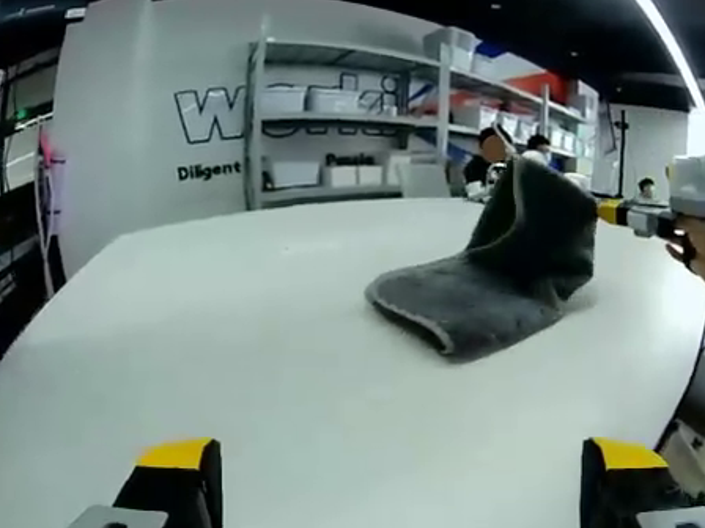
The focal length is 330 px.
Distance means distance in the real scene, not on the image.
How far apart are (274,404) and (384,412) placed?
77 mm

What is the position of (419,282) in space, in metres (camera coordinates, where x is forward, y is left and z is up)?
(0.365, -0.074, -0.020)

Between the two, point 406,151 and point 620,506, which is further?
point 406,151

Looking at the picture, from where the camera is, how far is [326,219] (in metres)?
0.897

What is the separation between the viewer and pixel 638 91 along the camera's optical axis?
362.4 centimetres

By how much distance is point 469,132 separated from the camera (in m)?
2.906

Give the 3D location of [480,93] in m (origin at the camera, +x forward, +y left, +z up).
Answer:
(3.331, -1.404, 2.041)

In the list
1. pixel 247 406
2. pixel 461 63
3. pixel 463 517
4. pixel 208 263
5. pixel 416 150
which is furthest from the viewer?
pixel 416 150

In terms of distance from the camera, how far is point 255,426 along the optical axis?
0.631ft

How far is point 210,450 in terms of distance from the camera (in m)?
0.091

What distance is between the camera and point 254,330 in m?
0.317

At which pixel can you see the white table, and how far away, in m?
[236, 346], 0.288 m

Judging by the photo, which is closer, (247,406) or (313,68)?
(247,406)

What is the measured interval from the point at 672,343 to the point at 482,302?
0.810ft

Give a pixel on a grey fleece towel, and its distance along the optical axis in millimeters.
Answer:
(480,291), 339 millimeters

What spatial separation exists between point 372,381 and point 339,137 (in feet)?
9.600

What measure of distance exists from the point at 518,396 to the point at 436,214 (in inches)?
32.09

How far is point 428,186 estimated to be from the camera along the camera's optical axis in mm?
2009

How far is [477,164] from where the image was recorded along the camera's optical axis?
230.5 cm
